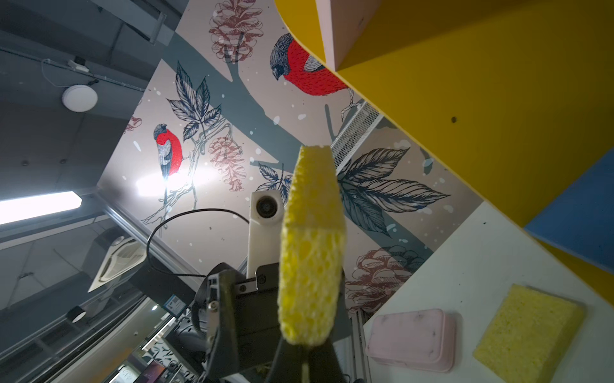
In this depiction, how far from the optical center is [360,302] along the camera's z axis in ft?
2.214

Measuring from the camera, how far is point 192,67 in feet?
2.112

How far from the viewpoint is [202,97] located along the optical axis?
0.654 m

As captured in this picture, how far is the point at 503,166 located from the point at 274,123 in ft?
1.750

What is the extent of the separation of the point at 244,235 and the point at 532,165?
67.0cm

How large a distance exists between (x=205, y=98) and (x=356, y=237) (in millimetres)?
603

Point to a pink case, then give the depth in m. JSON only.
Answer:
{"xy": [412, 337], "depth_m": 0.404}

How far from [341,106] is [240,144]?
0.319 metres

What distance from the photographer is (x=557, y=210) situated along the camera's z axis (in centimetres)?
21.0

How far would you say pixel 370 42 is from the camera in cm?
22.4

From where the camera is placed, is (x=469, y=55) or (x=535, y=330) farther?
(x=535, y=330)

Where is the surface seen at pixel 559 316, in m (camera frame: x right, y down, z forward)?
(0.309, 0.147, 0.263)

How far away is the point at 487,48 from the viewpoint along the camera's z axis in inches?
8.20

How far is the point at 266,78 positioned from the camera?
618 millimetres

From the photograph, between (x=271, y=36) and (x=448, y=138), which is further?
(x=271, y=36)

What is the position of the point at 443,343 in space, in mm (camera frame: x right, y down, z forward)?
(223, 238, 351)

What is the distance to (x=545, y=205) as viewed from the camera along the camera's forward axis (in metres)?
0.222

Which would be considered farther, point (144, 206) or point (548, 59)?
point (144, 206)
